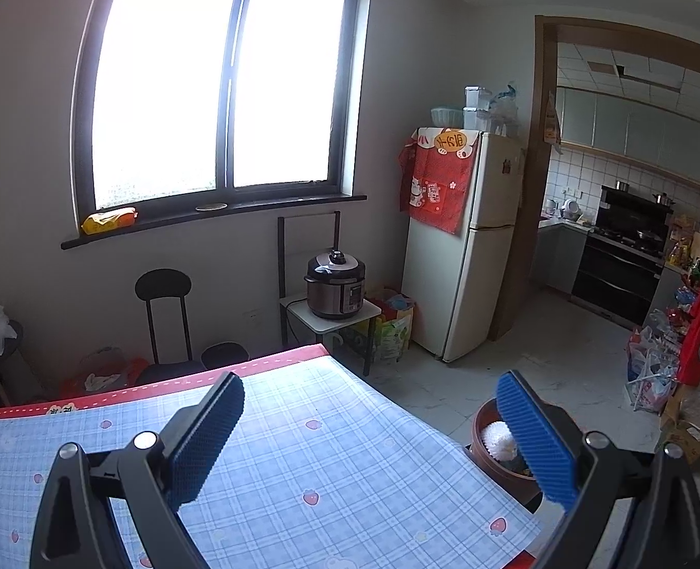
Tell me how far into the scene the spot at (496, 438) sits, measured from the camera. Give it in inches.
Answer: 21 inches
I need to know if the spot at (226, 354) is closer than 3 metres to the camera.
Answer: Yes
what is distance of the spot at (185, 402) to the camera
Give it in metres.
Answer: 0.57 metres
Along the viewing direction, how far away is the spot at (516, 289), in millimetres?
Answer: 2048 millimetres
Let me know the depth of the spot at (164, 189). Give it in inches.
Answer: 48 inches
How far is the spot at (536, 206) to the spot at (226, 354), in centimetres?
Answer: 207 centimetres
